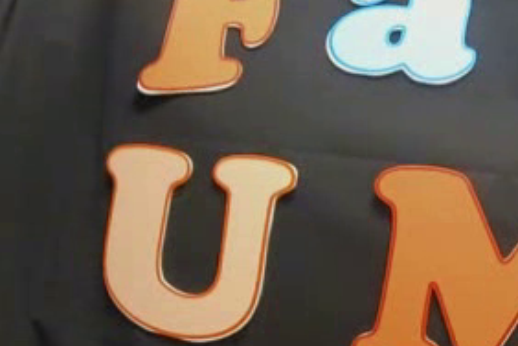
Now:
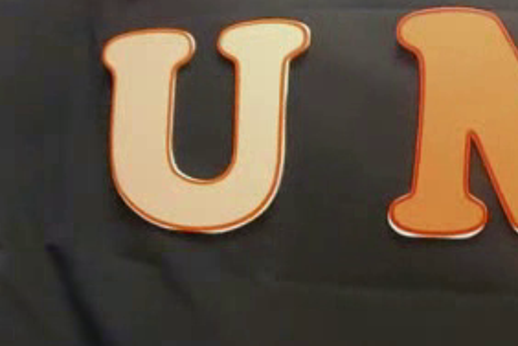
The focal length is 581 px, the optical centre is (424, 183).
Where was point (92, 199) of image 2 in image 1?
[82, 290]
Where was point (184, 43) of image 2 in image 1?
[183, 165]
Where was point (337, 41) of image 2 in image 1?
[321, 185]
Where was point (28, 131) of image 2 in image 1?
[30, 218]
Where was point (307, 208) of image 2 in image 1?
[279, 332]
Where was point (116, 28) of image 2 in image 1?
[122, 137]
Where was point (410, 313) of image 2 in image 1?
out of view
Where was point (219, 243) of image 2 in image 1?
out of view
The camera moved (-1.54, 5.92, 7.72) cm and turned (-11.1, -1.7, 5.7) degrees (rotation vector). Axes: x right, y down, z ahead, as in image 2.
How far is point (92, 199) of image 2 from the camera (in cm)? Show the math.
Match in image 1: (82, 290)
Lens distortion: too large to triangulate
Depth by eye ≈ 72.2 cm
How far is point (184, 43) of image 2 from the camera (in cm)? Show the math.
Match in image 1: (183, 165)
Lens distortion: too large to triangulate
Depth by eye ≈ 71.0 cm
